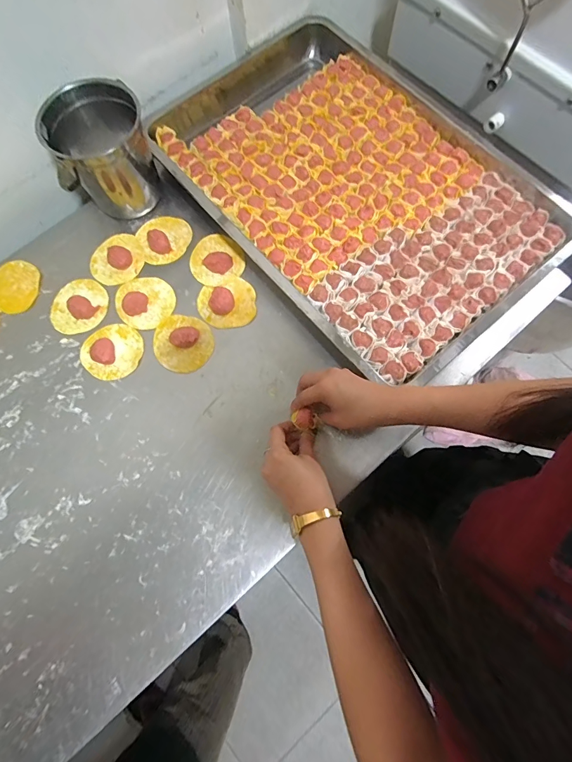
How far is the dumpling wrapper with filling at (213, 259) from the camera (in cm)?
58.5
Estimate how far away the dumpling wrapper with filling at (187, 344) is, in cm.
54.4
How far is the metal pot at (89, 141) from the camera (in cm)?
56.9
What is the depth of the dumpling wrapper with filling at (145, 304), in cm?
56.7
